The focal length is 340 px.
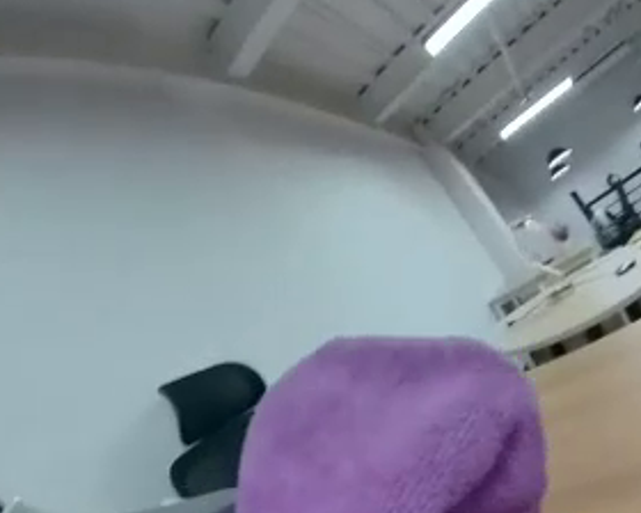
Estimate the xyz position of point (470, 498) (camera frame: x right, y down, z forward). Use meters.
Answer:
(0.034, 0.052, 0.062)

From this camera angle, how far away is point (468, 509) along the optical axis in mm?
62

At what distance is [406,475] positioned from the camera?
5.8 cm

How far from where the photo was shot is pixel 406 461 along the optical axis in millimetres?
60

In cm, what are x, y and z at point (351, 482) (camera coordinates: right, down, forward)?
(0.7, 4.5, 6.0)

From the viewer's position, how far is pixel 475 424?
0.206 ft

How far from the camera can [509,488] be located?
2.44 inches

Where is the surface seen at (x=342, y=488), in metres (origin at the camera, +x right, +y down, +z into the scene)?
(0.005, 0.046, 0.060)

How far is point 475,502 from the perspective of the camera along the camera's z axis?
6.2cm

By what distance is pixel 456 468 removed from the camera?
0.058 m

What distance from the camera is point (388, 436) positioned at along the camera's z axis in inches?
2.50

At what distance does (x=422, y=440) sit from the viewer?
61 mm
